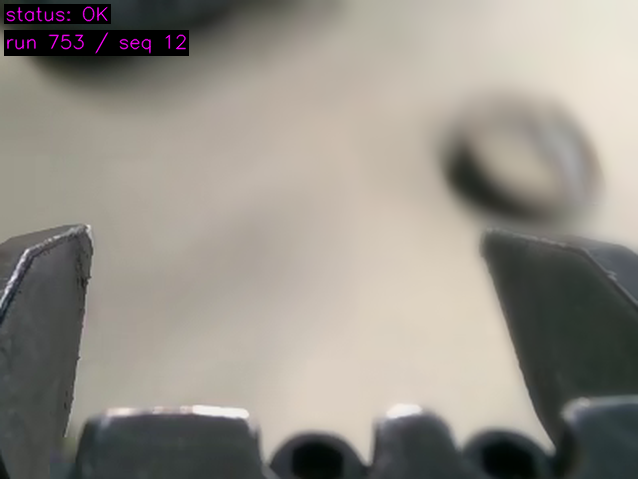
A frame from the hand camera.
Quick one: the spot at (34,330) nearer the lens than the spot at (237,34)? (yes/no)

Yes.

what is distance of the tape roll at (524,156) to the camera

22.9 cm.

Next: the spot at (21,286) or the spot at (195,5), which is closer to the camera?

The spot at (21,286).

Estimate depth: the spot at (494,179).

21.9 cm.

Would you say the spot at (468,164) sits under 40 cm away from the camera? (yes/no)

Yes.

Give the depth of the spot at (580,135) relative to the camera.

24.3 cm.

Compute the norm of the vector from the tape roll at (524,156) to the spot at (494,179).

1.9 cm.

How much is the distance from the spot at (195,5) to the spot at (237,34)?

1.8 cm.

